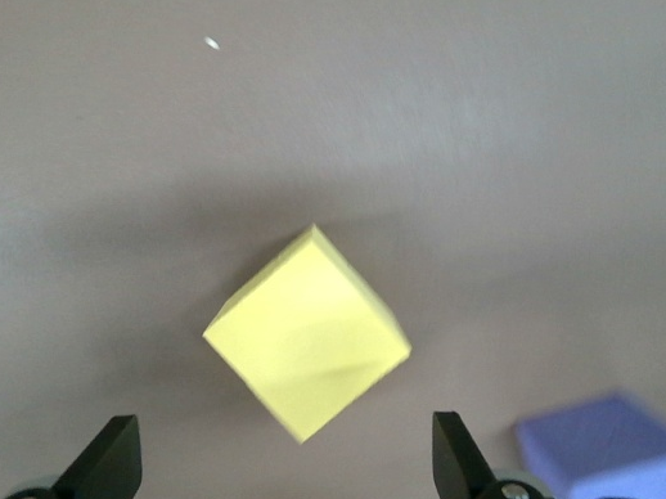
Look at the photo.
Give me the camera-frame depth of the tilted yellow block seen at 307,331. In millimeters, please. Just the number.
203
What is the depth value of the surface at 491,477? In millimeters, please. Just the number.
117
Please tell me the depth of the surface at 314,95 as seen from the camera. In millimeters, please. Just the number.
243
